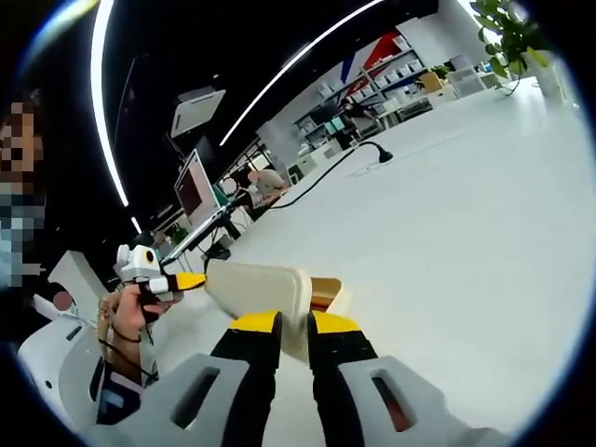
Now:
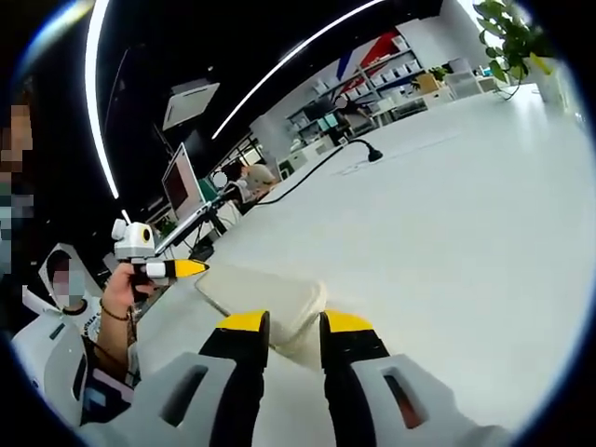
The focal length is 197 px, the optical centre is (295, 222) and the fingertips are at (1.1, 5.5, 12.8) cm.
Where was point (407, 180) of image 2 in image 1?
[417, 178]
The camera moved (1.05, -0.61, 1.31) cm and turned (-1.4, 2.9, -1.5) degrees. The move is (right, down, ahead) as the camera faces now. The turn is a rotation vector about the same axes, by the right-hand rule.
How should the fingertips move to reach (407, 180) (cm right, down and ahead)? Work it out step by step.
In image 1: (417, 178)
Lens distortion: too large to triangulate
Estimated depth ~ 24.6 cm
Right of the camera ~ 16.1 cm
Down from the camera ~ -6.2 cm
From the fingertips = (right, down, depth) - fingertips = (16.1, -6.2, 24.6) - (1.1, 5.5, 12.8) = (15.0, -11.7, 11.8) cm
Between the fingers? no
